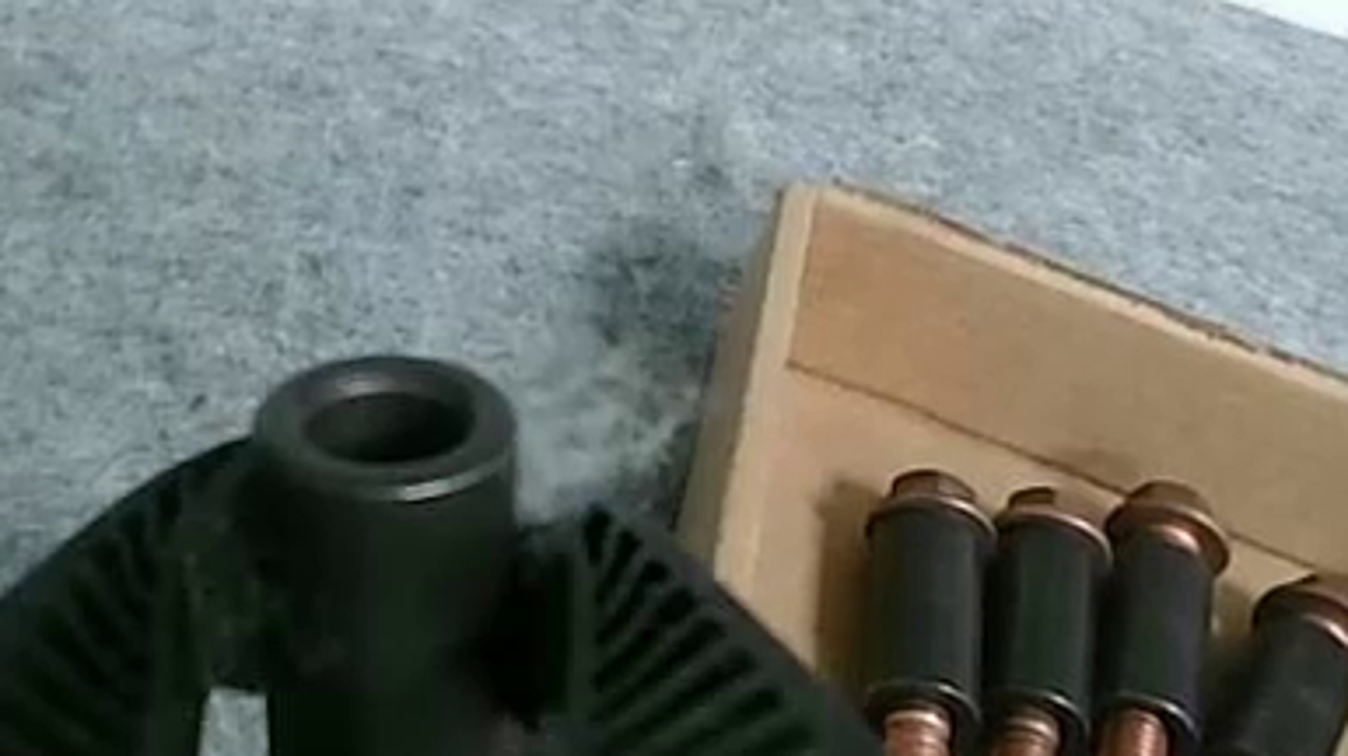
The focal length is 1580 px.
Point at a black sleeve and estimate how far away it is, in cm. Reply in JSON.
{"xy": [379, 610], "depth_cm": 11.4}
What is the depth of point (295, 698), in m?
0.119
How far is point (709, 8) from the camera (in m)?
0.379
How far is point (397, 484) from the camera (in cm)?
11.1
